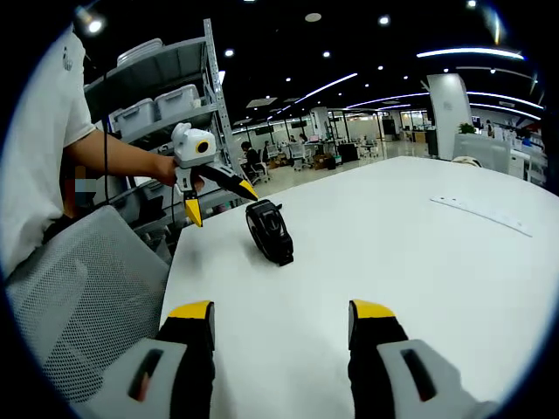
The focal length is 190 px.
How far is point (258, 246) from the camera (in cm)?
31.2
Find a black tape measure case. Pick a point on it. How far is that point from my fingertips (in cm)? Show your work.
Where the fingertips would meet: at (288, 299), depth ~ 12.5 cm
Black tape measure case: at (265, 220), depth ~ 26.4 cm
Forward = object depth - fingertip depth = 26.4 - 12.5 = 13.9 cm
Right of the fingertips ~ -2.9 cm
Down from the fingertips ~ -5.5 cm
Total distance = sqrt(forward**2 + right**2 + down**2) = sqrt(13.9**2 + (-2.9)**2 + (-5.5)**2) = 15.2 cm
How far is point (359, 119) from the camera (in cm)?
509.5
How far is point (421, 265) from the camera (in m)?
0.18
